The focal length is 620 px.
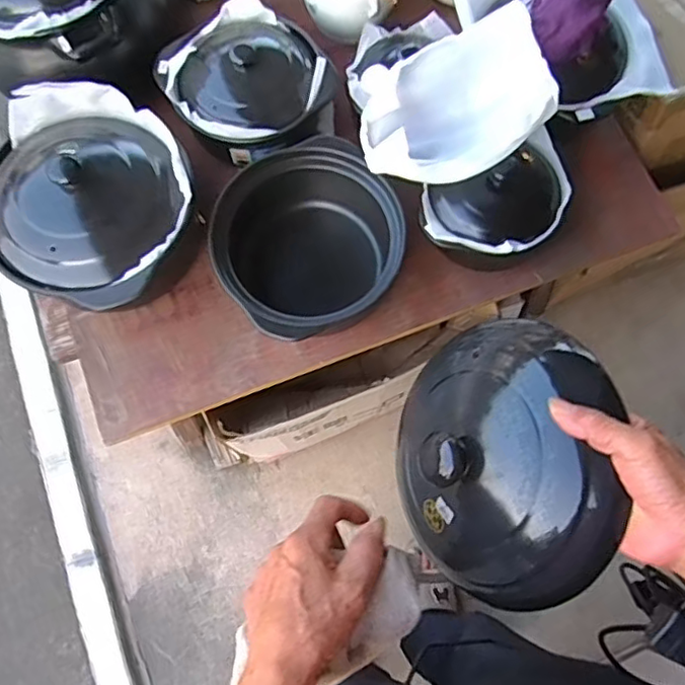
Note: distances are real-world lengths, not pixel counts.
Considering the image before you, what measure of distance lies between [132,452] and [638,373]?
1138mm

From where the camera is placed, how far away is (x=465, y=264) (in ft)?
2.983

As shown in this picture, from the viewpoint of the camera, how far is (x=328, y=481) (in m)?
1.358

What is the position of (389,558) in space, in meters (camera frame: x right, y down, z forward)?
(0.035, 0.158, 0.451)

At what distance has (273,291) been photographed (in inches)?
35.50

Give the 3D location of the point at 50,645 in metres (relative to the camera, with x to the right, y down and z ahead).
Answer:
(-0.589, 0.612, 1.255)

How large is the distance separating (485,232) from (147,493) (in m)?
0.951

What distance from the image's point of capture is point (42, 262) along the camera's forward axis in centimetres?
80.3

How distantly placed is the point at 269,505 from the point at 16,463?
21.69 inches

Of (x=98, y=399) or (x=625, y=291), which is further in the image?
(x=625, y=291)

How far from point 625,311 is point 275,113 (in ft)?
2.929

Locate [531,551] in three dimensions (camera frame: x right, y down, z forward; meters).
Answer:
(0.155, 0.171, 0.502)

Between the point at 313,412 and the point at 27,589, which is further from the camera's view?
the point at 27,589

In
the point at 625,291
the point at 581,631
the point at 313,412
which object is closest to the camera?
the point at 313,412

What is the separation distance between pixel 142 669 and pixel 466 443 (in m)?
1.065

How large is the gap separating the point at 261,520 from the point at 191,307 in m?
0.606

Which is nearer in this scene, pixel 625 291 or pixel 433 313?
pixel 433 313

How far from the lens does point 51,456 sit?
4.446 feet

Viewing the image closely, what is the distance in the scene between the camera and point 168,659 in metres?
1.247

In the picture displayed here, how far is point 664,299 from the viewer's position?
1.392 metres

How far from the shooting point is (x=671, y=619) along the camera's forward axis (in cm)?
39.7

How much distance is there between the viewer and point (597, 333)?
1.388 m

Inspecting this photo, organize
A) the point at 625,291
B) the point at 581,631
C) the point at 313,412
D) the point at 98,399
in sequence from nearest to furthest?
the point at 98,399, the point at 313,412, the point at 581,631, the point at 625,291
